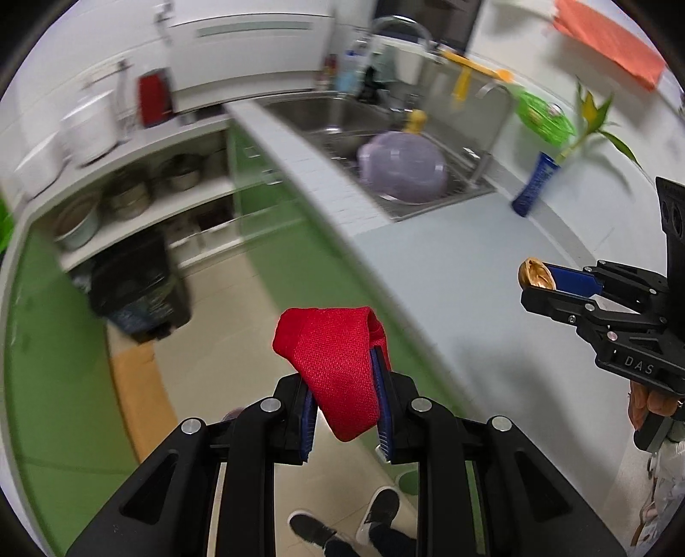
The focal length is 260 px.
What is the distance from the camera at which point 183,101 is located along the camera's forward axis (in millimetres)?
586

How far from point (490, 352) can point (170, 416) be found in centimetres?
117.5

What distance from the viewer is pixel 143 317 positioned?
866 mm

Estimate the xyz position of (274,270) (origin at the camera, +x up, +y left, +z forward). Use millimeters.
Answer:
(73, 259, 941)

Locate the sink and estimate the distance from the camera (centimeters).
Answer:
(326, 116), 88.9 centimeters

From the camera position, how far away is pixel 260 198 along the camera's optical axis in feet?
2.379

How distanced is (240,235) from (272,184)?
80.2 centimetres

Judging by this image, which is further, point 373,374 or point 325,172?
point 325,172

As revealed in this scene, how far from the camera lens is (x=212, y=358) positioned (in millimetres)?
1033

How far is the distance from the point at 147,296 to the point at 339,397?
3.423 ft

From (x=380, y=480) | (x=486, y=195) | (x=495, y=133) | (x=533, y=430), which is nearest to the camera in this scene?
(x=533, y=430)

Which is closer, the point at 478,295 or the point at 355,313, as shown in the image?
the point at 355,313

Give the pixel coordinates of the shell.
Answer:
(535, 274)

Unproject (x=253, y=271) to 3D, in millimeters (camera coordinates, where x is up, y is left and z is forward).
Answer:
(102, 481, 1321)

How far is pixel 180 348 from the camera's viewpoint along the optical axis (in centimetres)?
102.4

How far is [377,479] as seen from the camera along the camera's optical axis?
2.791 feet

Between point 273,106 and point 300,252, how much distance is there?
600mm

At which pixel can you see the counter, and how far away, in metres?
[450, 266], 0.389 metres

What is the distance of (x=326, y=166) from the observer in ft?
1.619

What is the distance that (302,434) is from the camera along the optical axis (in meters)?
0.070
